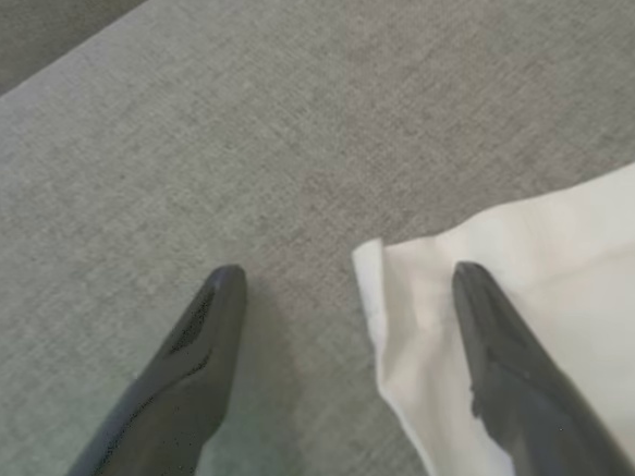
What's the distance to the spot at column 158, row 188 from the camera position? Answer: The distance between the lens and the spot at column 158, row 188 is 4.8 inches.
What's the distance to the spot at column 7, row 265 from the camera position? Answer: The distance between the lens and the spot at column 7, row 265 is 4.8 inches.
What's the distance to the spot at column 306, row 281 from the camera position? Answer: The distance between the lens and the spot at column 306, row 281 is 4.4 inches.
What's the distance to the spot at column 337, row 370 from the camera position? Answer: The distance between the lens and the spot at column 337, row 370 is 4.1 inches.
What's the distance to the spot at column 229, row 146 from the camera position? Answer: The distance between the lens and the spot at column 229, row 146 is 5.0 inches.
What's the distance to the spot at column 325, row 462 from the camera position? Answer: The distance between the lens and the spot at column 325, row 462 is 3.6 inches.
